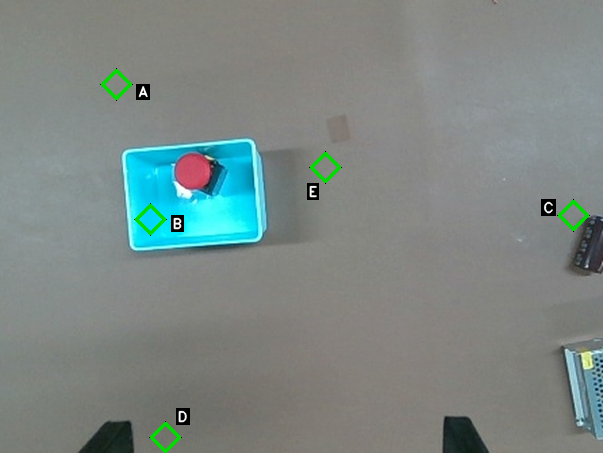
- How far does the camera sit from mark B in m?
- About 0.612 metres.
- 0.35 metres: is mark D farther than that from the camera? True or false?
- True.
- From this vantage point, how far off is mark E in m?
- About 0.614 metres.
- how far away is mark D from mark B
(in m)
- About 0.267 metres.
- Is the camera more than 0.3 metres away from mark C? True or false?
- True.
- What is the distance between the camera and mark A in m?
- About 0.637 metres.
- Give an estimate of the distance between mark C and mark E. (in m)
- About 0.291 metres.
